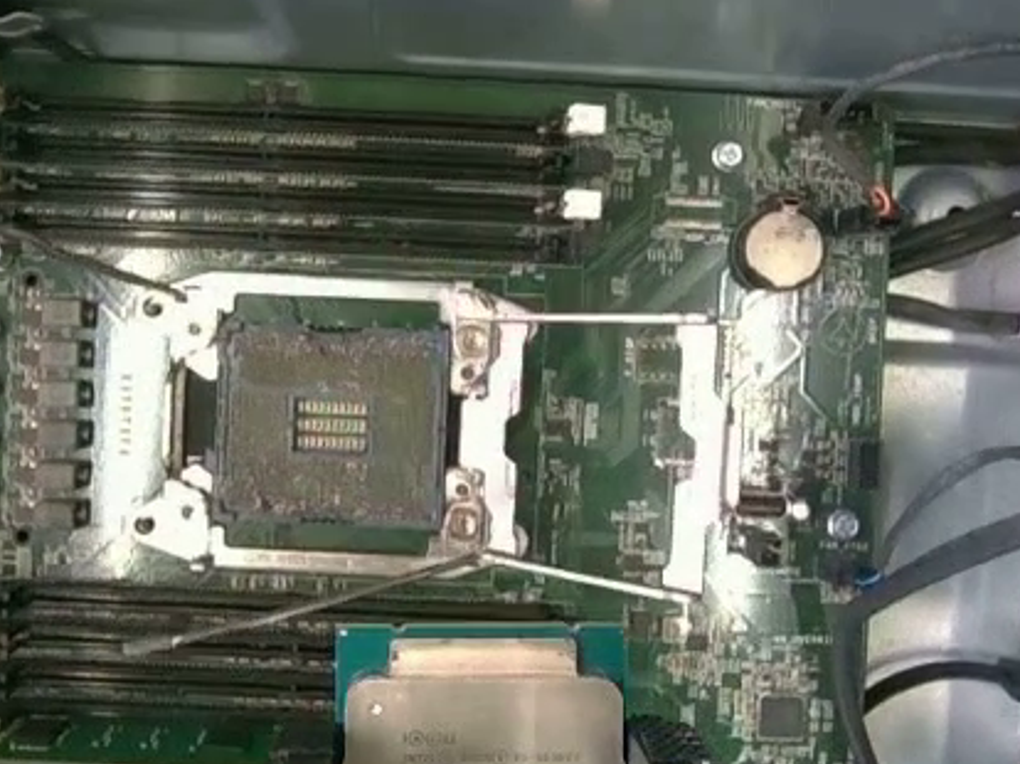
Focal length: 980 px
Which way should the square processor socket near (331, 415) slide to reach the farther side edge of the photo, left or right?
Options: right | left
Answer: right
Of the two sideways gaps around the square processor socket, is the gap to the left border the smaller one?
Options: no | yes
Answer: yes
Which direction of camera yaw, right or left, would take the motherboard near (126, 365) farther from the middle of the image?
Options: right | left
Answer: right
